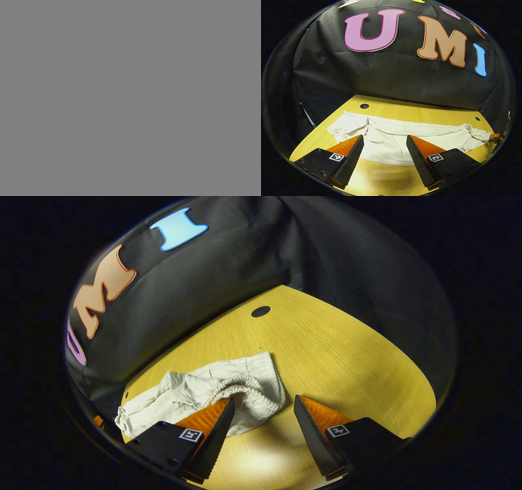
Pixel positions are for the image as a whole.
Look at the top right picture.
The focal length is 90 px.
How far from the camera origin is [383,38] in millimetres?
299

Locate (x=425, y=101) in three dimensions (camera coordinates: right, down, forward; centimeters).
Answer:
(21.1, 2.1, 50.7)

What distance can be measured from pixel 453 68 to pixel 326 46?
2.442 feet

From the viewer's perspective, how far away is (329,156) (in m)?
0.053

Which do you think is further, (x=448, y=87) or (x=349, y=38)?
(x=448, y=87)

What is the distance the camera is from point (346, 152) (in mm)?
76

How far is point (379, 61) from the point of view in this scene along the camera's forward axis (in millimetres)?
381

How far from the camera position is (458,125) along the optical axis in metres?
0.374

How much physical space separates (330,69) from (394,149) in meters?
0.593

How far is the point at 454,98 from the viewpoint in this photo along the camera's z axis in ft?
1.520

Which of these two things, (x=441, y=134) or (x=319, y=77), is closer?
(x=441, y=134)

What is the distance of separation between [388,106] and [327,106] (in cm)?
48.1

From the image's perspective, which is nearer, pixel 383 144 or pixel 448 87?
pixel 383 144

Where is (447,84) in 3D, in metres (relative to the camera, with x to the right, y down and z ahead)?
(0.319, -0.086, 0.421)

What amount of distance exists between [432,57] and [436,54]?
2.7cm

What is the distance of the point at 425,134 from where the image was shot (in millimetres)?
324

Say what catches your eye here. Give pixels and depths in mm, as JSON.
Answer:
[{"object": "counter", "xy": [403, 113], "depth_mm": 472}, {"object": "trousers", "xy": [387, 136], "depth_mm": 305}]

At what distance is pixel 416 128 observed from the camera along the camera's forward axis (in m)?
0.353
